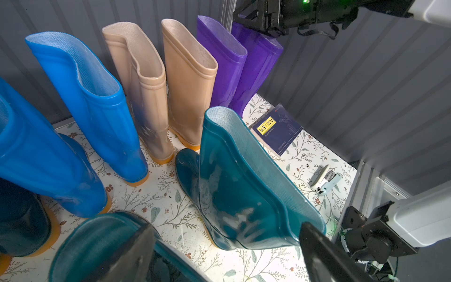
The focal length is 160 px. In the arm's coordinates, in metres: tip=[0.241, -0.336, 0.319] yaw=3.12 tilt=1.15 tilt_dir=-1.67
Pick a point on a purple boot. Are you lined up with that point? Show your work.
Purple boot: pixel (229, 53)
Where the gripper would land if lowered straight down: (198, 262)
Error right in the picture ≈ 0.013 m
Error up in the picture ≈ 0.286 m
Picture right, in the arm's axes = (cos(yaw), sin(yaw)) = (cos(3.12), sin(3.12)) = (-1.000, 0.022)
Picture up, in the arm's axes = (-sin(yaw), cos(yaw)) = (-0.022, -1.000)
Move = error right × picture right + error up × picture up = 0.013 × (-1.000, 0.022) + 0.286 × (-0.022, -1.000) = (-0.019, -0.286) m
New position = tip + move = (0.241, -0.336) + (-0.019, -0.286) = (0.222, -0.622) m
Distance to move = √((-0.019)² + (-0.286)²) = 0.287 m
Lined up (within 0.02 m)? 0.287 ≥ 0.02, so no
